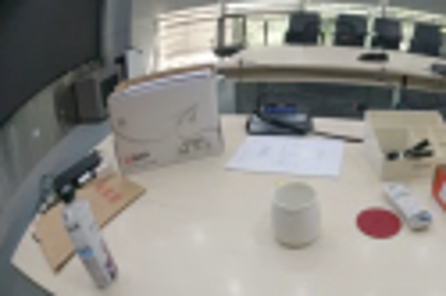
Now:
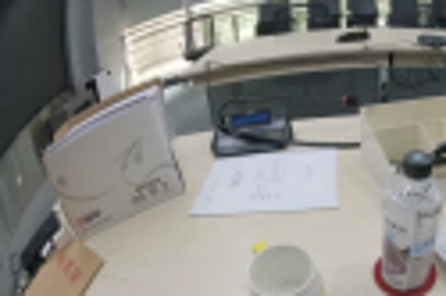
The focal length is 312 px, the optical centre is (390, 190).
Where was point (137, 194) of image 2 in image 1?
[183, 147]
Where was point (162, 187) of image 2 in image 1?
[205, 145]
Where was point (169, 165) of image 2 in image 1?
[214, 130]
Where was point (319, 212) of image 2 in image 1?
[324, 178]
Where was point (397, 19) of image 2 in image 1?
[418, 46]
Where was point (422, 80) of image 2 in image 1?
[430, 104]
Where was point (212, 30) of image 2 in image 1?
[243, 30]
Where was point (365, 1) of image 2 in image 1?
[391, 24]
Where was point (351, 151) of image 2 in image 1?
[355, 144]
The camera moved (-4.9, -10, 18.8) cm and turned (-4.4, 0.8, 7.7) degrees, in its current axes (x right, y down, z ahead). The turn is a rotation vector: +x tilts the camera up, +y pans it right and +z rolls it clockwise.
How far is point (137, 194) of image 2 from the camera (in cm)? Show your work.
Same point in image 1: (183, 147)
Lens distortion: too large to triangulate
Depth by eye ≈ 47.3 cm
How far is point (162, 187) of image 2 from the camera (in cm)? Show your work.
Same point in image 1: (205, 145)
Lens distortion: too large to triangulate
Depth by eye ≈ 51.0 cm
